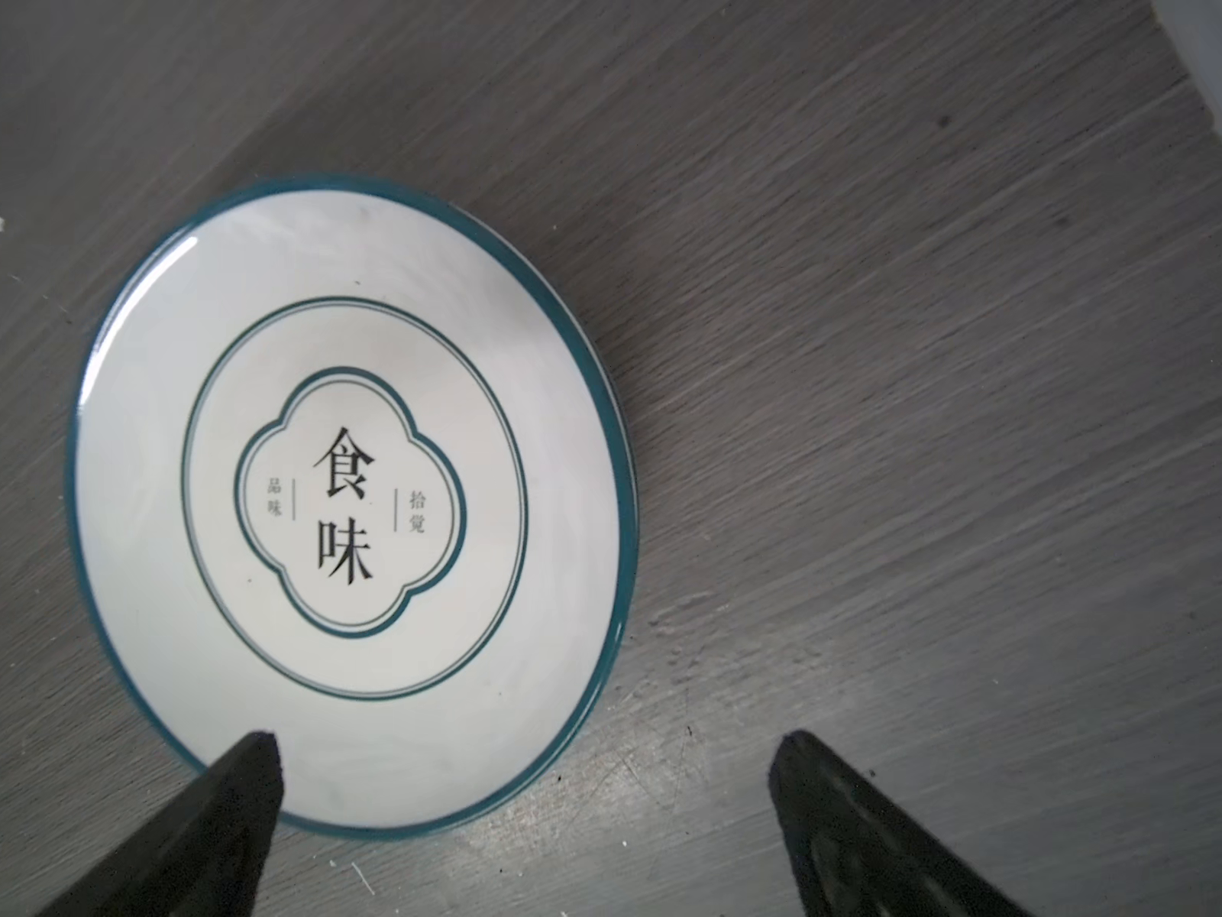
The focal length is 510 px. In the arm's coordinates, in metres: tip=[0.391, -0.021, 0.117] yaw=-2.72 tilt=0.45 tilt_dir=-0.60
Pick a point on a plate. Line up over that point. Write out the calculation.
Plate: pixel (352, 501)
Going straight down, the gripper lands at: (593, 622)
Offset right in the image ≈ -0.089 m
Offset up in the image ≈ 0.030 m
Image right, in the arm's axes = (cos(yaw), sin(yaw)) = (cos(-2.72), sin(-2.72)) = (-0.912, -0.409)
Image up, in the arm's axes = (-sin(yaw), cos(yaw)) = (0.409, -0.912)
Move = offset right × image right + offset up × image up = -0.089 × (-0.912, -0.409) + 0.030 × (0.409, -0.912) = (0.093, 0.009) m
New position = tip + move = (0.391, -0.021) + (0.093, 0.009) = (0.484, -0.012) m
Distance to move = √(0.093² + 0.009²) = 0.093 m
Lined up to begin with (within 0.02 m)? 0.093 ≥ 0.02, so no
